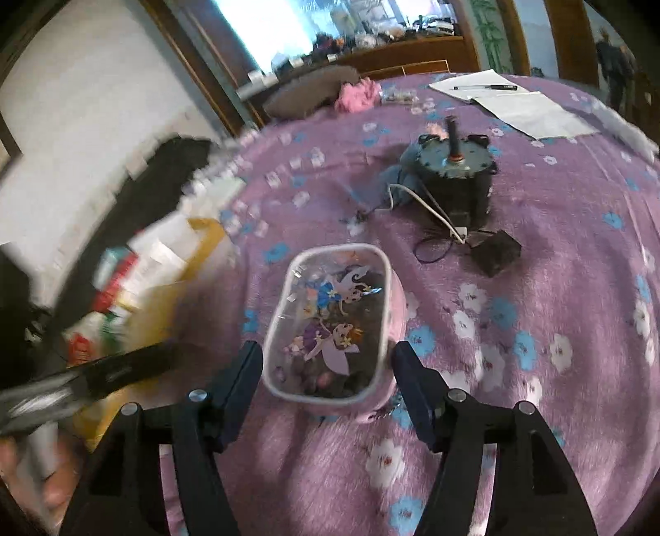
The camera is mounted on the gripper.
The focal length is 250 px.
point 228,94 camera range	124.0 centimeters
point 225,319 camera depth	21.6 centimeters
greater camera distance (point 509,170, point 370,322)	Point 509,170
direct distance point 228,94–point 235,374	179.5 centimeters
point 354,335 depth from viewpoint	12.5 centimeters
point 340,339 depth from viewpoint	12.6 centimeters
estimated depth of point 235,374	8.6 centimeters
estimated 3D distance, point 509,170 to point 354,335	22.0 centimeters
